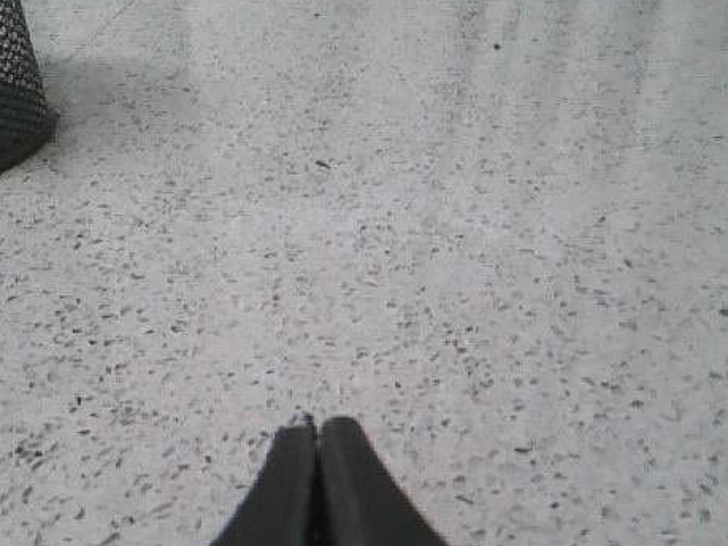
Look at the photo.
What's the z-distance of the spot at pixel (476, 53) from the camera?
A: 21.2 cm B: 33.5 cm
B
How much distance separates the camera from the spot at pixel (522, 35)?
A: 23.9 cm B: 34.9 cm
B
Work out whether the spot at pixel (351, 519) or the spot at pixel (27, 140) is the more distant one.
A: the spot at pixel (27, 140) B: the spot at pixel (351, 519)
A
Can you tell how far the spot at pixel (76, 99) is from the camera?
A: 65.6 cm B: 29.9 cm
B
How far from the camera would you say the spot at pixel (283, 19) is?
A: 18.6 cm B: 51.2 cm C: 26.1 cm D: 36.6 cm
D
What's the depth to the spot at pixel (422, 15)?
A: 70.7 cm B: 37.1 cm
B
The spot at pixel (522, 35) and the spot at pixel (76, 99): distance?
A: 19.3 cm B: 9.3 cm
A
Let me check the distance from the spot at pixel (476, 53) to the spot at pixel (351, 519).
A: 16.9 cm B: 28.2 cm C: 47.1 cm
B
